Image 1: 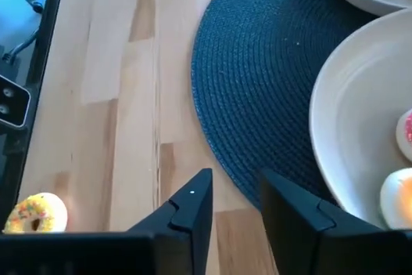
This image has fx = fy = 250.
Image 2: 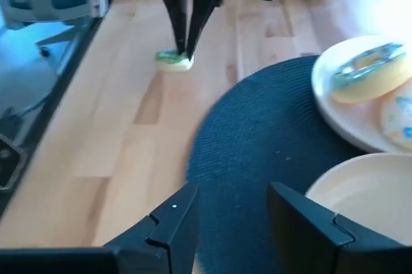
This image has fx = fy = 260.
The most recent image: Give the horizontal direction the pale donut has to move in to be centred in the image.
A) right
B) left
B) left
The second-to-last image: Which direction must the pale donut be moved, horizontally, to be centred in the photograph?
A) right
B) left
A) right
